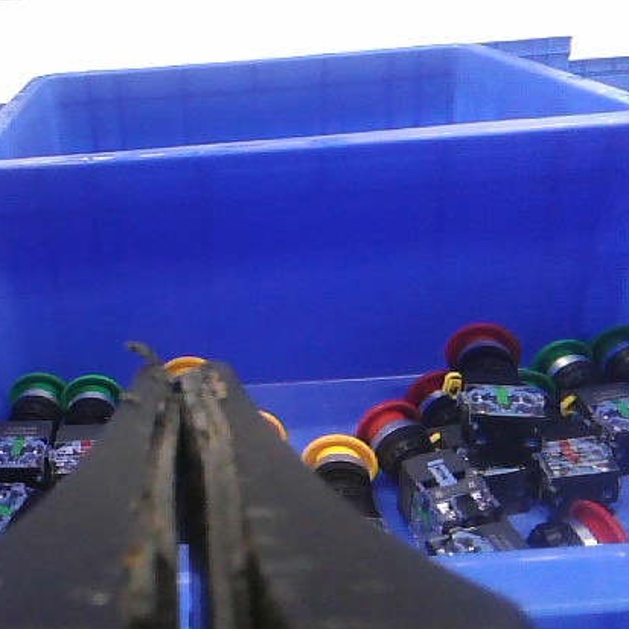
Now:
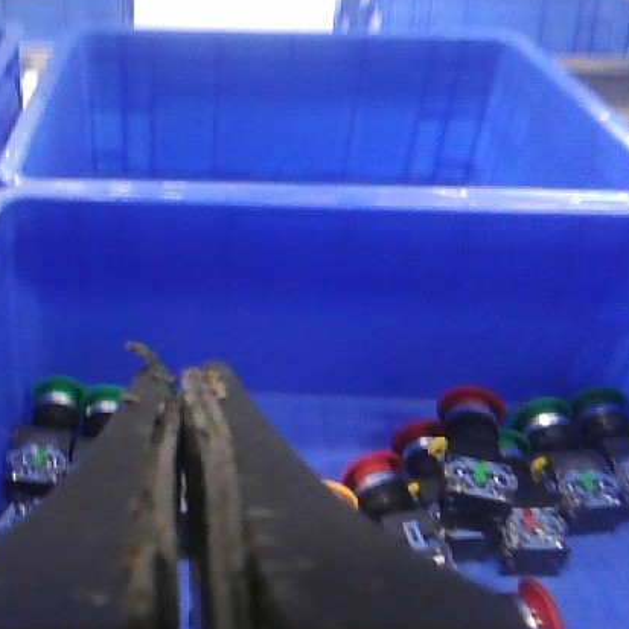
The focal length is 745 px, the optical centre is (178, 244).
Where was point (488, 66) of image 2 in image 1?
[447, 77]
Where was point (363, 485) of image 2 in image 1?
[378, 437]
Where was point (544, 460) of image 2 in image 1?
[573, 398]
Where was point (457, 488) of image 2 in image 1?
[480, 412]
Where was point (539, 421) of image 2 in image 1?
[561, 364]
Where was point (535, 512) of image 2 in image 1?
[573, 442]
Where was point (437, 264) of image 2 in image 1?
[422, 203]
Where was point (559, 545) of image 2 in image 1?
[607, 470]
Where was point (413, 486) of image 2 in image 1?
[434, 436]
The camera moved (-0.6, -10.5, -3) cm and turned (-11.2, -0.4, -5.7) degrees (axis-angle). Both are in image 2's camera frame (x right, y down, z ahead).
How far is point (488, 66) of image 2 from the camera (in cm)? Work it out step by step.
In image 1: (447, 77)
Lens distortion: small
Corrected for the turn = (447, 77) rotated by (11.2, 0.4, 5.7) degrees = (494, -55)
Disparity in y = -55 - 66 = -121 px
Pixels from centre = -55 - 244 = -299 px
Depth = (focal length · move down - pixels from centre · move ahead) / disparity = (745 · (-10.5) - (-299) · (-3)) / (-121) = (-7822.5 - 897) / (-121) = -8719.5 / (-121) = 72.1 cm
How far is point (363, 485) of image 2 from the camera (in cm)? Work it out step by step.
In image 1: (378, 437)
Lens distortion: small
Corrected for the turn = (378, 437) rotated by (11.2, 0.4, 5.7) degrees = (364, 306)
Disparity in y = 306 - 485 = -179 px
Pixels from centre = 306 - 244 = 62 px
Depth = (focal length · move down - pixels from centre · move ahead) / disparity = (745 · (-10.5) - 62 · (-3)) / (-179) = (-7822.5 - (-186)) / (-179) = -7636.5 / (-179) = 42.7 cm
